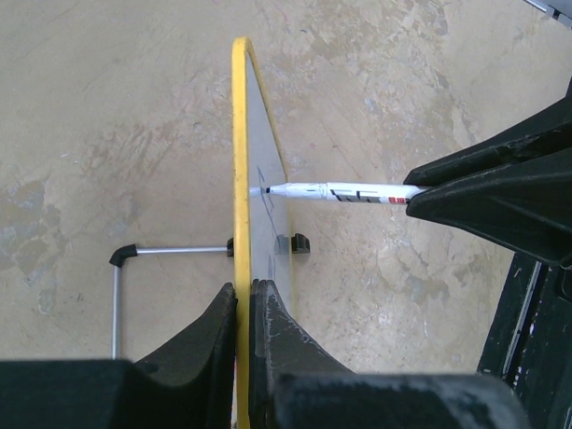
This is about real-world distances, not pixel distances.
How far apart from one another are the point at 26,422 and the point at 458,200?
0.192 metres

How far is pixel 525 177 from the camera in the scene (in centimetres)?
17.3

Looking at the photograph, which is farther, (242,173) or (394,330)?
(394,330)

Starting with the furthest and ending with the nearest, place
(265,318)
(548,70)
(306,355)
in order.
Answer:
(548,70)
(265,318)
(306,355)

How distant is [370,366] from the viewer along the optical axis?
359 mm

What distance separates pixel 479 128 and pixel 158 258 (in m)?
0.365

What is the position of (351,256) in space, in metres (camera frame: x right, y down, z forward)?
(0.061, 0.039, 0.381)

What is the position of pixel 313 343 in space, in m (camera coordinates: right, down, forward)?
(0.006, 0.029, 0.088)

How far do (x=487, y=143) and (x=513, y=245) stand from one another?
0.174 feet

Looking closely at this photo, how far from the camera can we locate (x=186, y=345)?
3.33 inches

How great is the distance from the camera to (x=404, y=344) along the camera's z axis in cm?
37.0

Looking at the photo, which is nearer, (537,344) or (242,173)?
(242,173)

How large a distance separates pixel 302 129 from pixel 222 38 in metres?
0.126

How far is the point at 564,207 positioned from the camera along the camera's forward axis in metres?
0.185

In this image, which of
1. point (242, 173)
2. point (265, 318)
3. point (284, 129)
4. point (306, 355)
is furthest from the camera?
point (284, 129)

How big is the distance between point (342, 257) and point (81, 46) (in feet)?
1.058

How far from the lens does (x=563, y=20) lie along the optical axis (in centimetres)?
54.0

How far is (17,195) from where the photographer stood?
33.5 centimetres

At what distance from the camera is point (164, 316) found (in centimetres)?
33.5

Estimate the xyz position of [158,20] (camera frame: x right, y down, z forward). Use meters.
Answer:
(-0.130, -0.196, 0.403)

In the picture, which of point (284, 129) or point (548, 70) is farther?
point (548, 70)

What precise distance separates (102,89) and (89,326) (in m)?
0.217

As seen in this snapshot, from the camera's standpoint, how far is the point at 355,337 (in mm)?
363
